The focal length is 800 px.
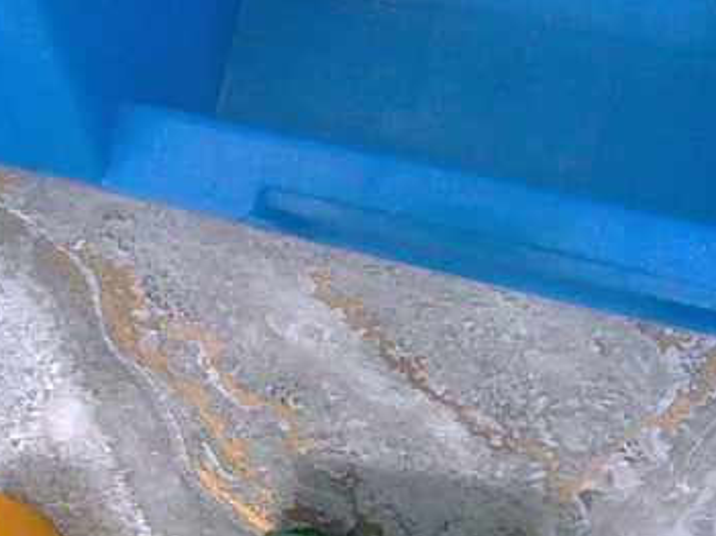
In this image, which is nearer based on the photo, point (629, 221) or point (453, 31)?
point (629, 221)

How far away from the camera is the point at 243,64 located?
17.9 centimetres

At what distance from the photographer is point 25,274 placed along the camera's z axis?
0.187 m

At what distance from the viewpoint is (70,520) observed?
186mm

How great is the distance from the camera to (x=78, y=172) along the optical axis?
0.423 feet

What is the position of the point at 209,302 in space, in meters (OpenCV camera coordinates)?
(-0.035, 0.008, 0.184)

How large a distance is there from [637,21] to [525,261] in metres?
0.075

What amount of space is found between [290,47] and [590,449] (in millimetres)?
110

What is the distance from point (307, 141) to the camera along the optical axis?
127 millimetres

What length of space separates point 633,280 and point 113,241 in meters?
0.117

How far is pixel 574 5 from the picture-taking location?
0.574 feet

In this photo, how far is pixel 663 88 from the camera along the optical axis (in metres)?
0.174

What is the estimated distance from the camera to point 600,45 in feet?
0.573

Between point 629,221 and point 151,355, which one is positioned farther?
point 151,355

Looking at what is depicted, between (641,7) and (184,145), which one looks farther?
(641,7)

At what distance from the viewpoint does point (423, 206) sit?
0.126 m

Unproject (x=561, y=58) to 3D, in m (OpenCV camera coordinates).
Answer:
(0.042, -0.044, 0.175)

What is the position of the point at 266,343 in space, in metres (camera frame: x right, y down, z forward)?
(-0.021, 0.018, 0.183)

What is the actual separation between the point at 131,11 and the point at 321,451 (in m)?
0.105

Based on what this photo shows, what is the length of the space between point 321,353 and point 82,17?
0.096 m

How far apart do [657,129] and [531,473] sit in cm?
7.8
